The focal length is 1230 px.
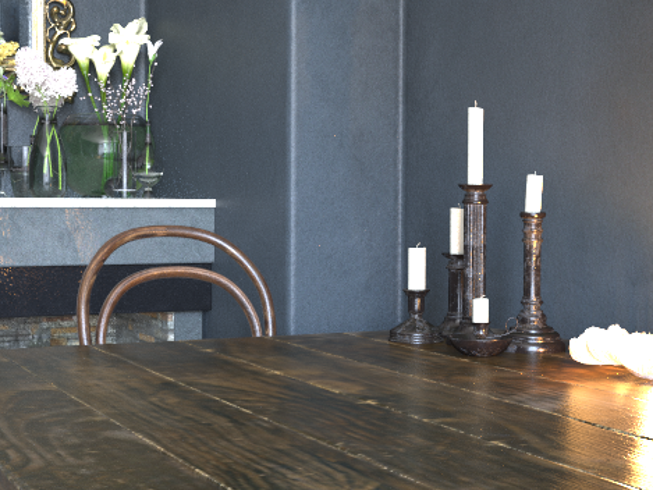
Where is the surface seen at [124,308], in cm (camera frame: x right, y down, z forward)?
(-53, 17, 324)

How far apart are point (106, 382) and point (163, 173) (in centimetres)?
208

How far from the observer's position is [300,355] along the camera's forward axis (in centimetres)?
196

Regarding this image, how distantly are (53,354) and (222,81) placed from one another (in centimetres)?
144

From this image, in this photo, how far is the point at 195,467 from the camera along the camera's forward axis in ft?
3.77

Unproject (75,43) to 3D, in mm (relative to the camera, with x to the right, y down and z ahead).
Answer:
(-723, -580, 3561)

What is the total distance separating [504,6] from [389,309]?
805 millimetres

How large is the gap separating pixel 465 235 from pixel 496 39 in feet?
2.23

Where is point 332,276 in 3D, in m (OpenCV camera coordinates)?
(0.01, 0.07, 2.93)

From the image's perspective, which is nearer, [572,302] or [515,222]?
[572,302]

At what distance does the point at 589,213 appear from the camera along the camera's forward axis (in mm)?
2350

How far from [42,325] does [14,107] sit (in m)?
0.65

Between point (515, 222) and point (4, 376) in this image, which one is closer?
point (4, 376)

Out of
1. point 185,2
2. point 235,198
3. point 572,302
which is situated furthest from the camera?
point 185,2

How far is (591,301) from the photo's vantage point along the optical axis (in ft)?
7.71

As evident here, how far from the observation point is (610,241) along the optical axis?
2295 mm

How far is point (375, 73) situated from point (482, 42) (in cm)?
36

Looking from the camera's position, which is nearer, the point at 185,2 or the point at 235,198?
the point at 235,198

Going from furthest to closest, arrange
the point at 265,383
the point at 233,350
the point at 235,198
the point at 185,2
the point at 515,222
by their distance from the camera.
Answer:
the point at 185,2, the point at 235,198, the point at 515,222, the point at 233,350, the point at 265,383

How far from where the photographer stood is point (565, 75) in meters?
2.41

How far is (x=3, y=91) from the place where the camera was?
3662 mm

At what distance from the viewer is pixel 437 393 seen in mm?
1588

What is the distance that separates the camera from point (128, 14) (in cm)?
382
